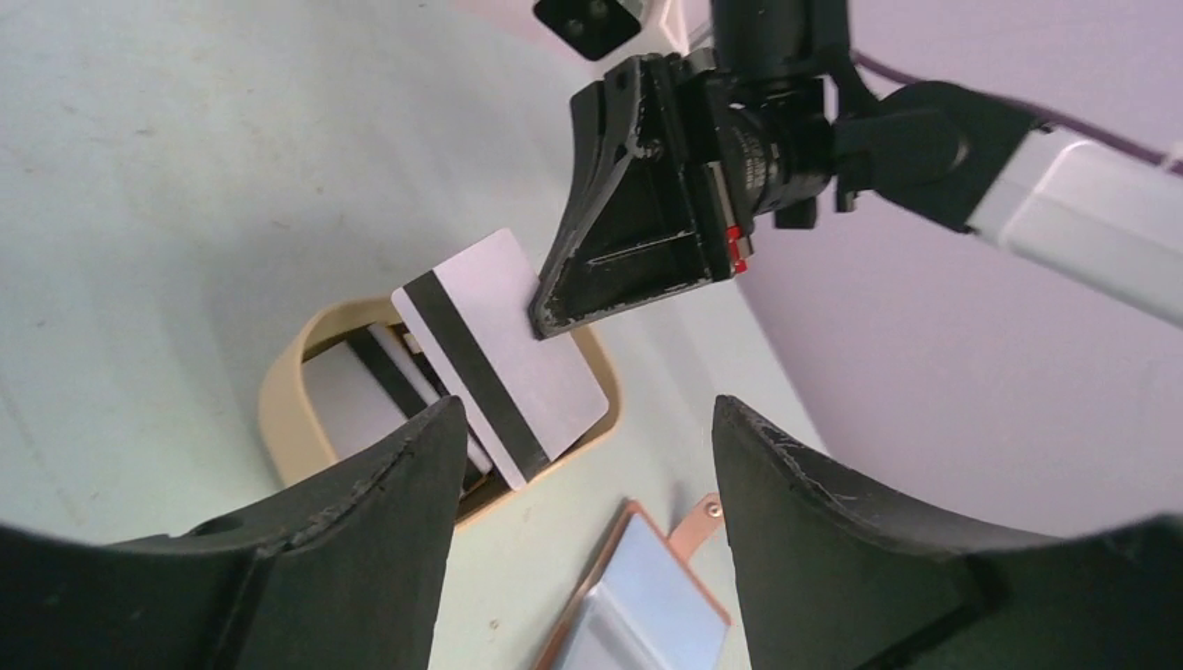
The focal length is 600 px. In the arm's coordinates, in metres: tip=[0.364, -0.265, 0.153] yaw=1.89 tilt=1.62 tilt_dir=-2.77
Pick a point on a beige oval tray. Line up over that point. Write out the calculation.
Beige oval tray: pixel (302, 452)
Where the gripper would land: (312, 573)
Gap right in the picture ≈ -0.028 m
Gap up in the picture ≈ 0.026 m
Picture right, in the arm's axes = (cos(yaw), sin(yaw)) = (cos(1.89), sin(1.89)) = (-0.314, 0.949)
Picture up, in the arm's axes = (-sin(yaw), cos(yaw)) = (-0.949, -0.314)
Move = gap right * picture right + gap up * picture up = -0.028 * (-0.314, 0.949) + 0.026 * (-0.949, -0.314) = (-0.016, -0.035) m
New position = tip + move = (0.364, -0.265) + (-0.016, -0.035) = (0.348, -0.300) m
Distance to move = sqrt((-0.016)^2 + (-0.035)^2) = 0.038 m
Lined up before moving (within 0.02 m)? 0.038 >= 0.02, so no
